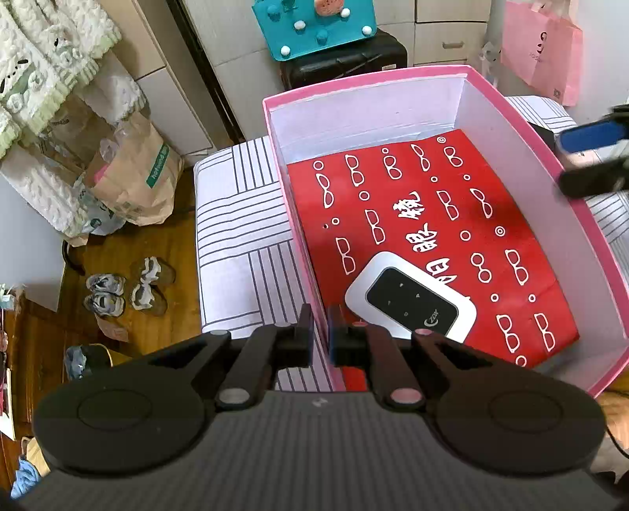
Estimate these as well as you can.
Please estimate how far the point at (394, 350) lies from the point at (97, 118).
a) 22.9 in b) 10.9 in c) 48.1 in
c) 48.1 in
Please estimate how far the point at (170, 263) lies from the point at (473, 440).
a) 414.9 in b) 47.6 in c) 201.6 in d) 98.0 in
b) 47.6 in
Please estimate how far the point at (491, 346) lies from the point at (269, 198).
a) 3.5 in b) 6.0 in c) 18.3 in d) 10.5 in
d) 10.5 in
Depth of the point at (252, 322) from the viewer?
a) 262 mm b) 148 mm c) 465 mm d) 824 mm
a) 262 mm
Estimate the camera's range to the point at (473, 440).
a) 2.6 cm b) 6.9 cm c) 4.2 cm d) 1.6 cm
c) 4.2 cm
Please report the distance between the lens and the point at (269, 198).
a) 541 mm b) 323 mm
b) 323 mm
